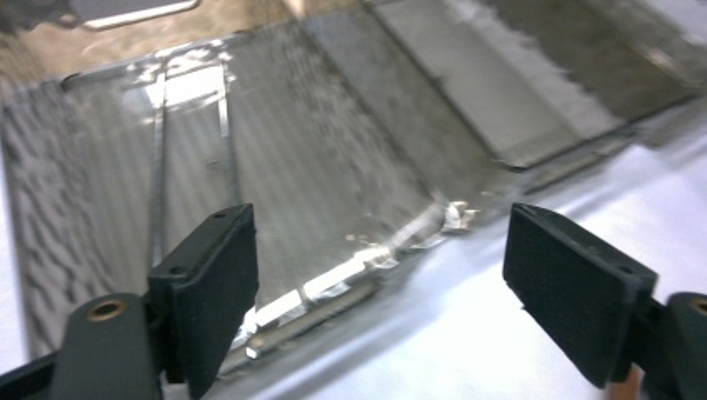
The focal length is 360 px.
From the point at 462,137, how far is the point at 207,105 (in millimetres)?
187

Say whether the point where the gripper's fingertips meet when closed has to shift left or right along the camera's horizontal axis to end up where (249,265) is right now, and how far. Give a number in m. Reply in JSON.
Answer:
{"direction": "left", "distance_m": 0.036}

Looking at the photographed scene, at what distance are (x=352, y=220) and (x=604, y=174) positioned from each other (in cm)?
19.8

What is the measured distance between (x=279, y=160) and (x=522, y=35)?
232mm

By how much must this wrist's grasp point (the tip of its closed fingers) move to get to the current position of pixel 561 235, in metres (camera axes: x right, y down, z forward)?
(0.036, 0.000, -0.034)

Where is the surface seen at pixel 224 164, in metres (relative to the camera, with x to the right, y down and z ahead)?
(-0.087, -0.024, 0.243)

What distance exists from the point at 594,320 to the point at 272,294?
0.16 m

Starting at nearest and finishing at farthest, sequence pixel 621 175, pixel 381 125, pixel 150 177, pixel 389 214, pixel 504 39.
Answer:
pixel 381 125 < pixel 389 214 < pixel 150 177 < pixel 621 175 < pixel 504 39

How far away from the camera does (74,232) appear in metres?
0.18

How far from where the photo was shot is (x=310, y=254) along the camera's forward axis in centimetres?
21.6

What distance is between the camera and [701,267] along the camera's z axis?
0.24 meters

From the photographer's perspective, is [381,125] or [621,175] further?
[621,175]

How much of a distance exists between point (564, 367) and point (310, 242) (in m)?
0.16

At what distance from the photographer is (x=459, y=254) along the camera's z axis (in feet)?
0.75

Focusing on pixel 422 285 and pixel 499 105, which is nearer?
pixel 422 285

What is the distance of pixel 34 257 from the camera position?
0.14 m

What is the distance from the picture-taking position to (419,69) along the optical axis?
20.0 centimetres

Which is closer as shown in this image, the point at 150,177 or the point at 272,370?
the point at 272,370

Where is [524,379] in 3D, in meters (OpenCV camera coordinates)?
(0.092, 0.096, 0.193)

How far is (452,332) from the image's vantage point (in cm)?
20.2

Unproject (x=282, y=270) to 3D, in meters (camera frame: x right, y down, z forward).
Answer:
(-0.041, 0.041, 0.209)

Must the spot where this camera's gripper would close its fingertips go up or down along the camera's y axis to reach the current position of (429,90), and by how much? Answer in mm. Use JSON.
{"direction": "up", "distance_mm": 67}

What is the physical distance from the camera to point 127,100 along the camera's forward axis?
0.27m

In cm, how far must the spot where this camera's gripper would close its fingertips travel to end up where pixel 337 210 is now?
12.0

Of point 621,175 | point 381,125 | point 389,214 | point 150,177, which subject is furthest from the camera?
point 621,175

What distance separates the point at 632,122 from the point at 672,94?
61 millimetres

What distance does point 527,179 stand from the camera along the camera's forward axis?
0.19m
